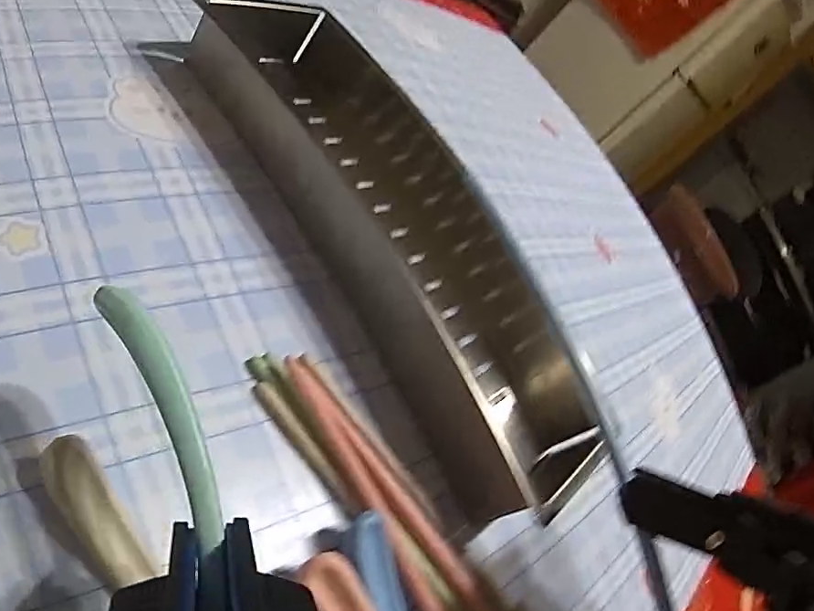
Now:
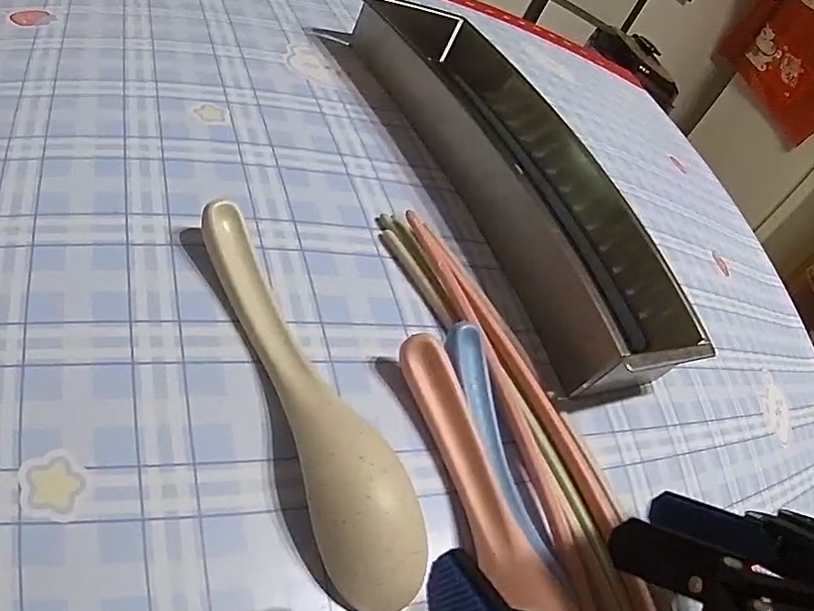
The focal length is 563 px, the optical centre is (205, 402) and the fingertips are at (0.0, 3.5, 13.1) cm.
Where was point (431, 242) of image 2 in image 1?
[317, 392]
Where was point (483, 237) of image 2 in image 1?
[368, 339]
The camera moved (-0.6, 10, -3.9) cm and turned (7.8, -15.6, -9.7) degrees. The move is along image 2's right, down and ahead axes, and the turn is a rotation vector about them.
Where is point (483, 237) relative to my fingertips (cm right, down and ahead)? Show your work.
In image 1: (368, 339)
Lens distortion: too large to triangulate
Depth ≈ 24.0 cm
Right of the camera ≈ 13.4 cm
Down from the camera ≈ -8.0 cm
From the fingertips = (right, down, depth) - fingertips = (13.4, -8.0, 24.0) - (0.0, 3.5, 13.1) = (13.4, -11.5, 10.9) cm
If I closed now, would that point be between the fingertips? no
